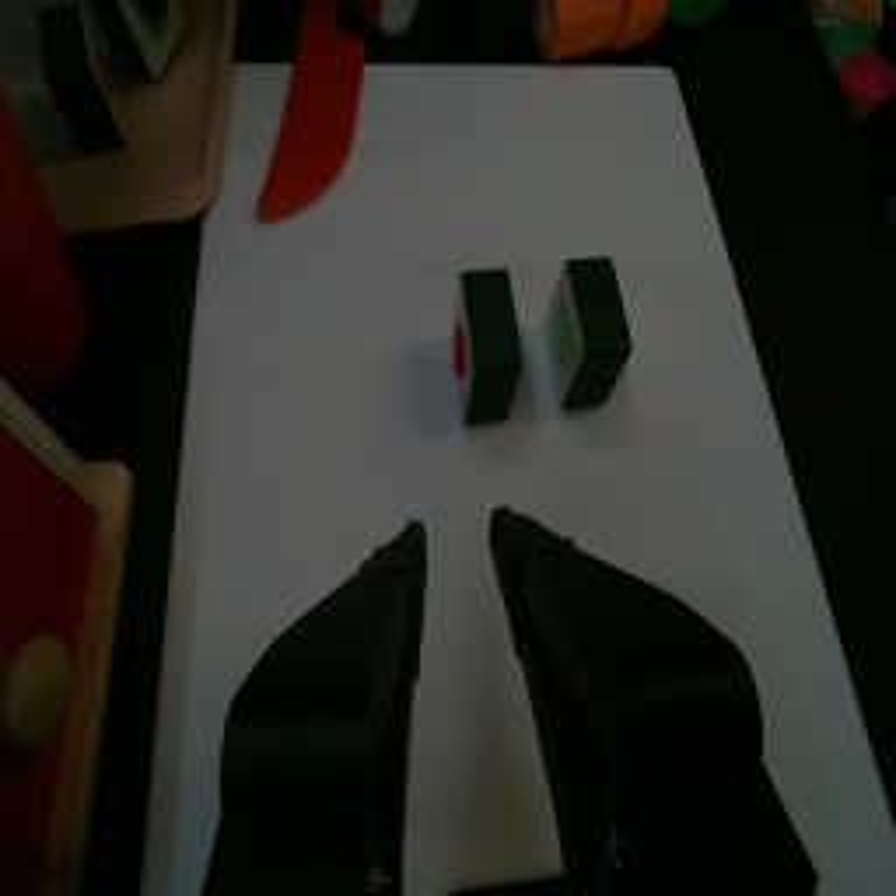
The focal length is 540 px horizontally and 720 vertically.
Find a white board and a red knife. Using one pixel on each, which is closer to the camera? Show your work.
White board: at (386, 421), depth: about 23.5 cm
Red knife: at (313, 127), depth: about 28.4 cm
Depths: 23.5 < 28.4
Closer: white board
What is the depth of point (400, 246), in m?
0.27
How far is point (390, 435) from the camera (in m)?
0.23
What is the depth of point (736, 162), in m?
0.29
